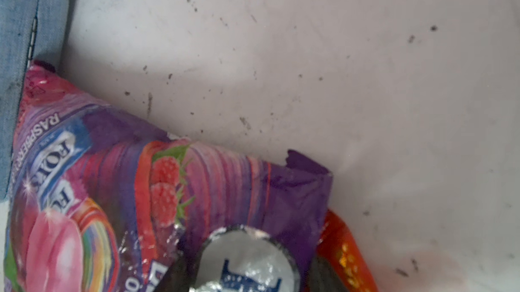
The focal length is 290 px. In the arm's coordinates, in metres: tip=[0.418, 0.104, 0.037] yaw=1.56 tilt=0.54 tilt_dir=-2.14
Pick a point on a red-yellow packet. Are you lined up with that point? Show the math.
Red-yellow packet: pixel (337, 248)
Spot straight below the gripper: (244, 276)
Gap right in the image ≈ 0.027 m
Gap up in the image ≈ 0.010 m
Image right, in the arm's axes = (cos(yaw), sin(yaw)) = (cos(1.56), sin(1.56)) = (0.011, 1.000)
Image up, in the arm's axes = (-sin(yaw), cos(yaw)) = (-1.000, 0.011)
Move = gap right · image right + gap up · image up = 0.027 · (0.011, 1.000) + 0.010 · (-1.000, 0.011) = (-0.010, 0.027) m
Target = tip + move = (0.418, 0.104) + (-0.010, 0.027) = (0.408, 0.131) m
Length of the move = √((-0.010)² + 0.027²) = 0.029 m
Lined up (within 0.02 m)? 0.029 ≥ 0.02, so no
